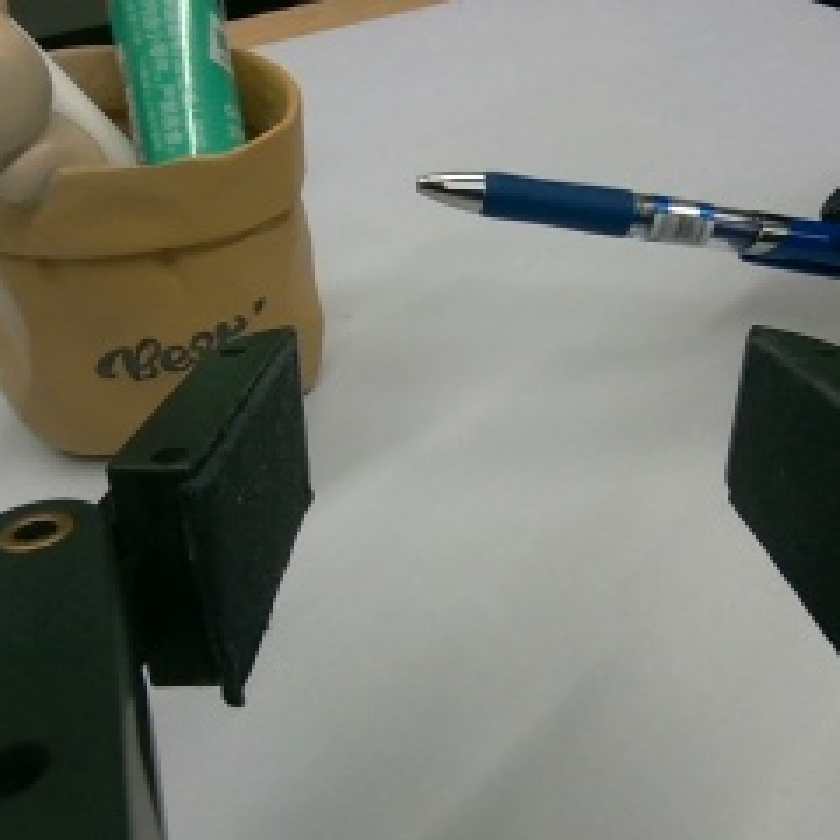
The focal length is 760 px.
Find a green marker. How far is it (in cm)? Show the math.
Location: (152, 43)
Endpoints: (128, 83), (228, 67)
Apparent size = sqrt((228 - 128)^2 + (83 - 67)^2) = 101 px
Actual size ≈ 2.2 cm
Depth = focal length * actual size / apparent size = 760 * 2.2 / 101 = 16.6 cm
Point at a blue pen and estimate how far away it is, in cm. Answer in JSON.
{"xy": [775, 239], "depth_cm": 19.8}
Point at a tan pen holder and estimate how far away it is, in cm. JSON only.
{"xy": [152, 264], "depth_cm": 15.7}
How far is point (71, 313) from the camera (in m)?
0.159
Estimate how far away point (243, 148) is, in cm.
15.4
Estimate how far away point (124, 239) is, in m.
0.151
